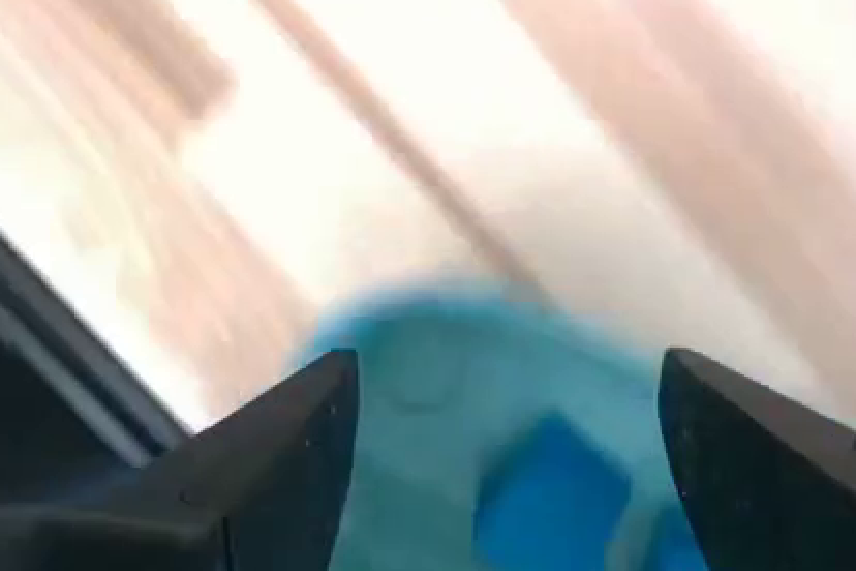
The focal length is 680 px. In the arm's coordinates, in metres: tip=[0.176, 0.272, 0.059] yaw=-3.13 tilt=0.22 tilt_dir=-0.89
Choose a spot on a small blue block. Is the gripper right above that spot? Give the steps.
Small blue block: pixel (555, 497)
Going straight down, the gripper lands at: (524, 286)
Error right in the picture ≈ 0.010 m
Error up in the picture ≈ -0.056 m
Picture right, in the arm's axes = (cos(yaw), sin(yaw)) = (cos(-3.13), sin(-3.13)) = (-1.000, -0.012)
Picture up, in the arm's axes = (-sin(yaw), cos(yaw)) = (0.012, -1.000)
Move = error right · picture right + error up · picture up = 0.010 · (-1.000, -0.012) + (-0.056) · (0.012, -1.000) = (-0.011, 0.056) m
Target = tip + move = (0.176, 0.272) + (-0.011, 0.056) = (0.165, 0.328) m
Length of the move = √((-0.011)² + 0.056²) = 0.057 m
Lined up (within 0.02 m)? 0.057 ≥ 0.02, so no
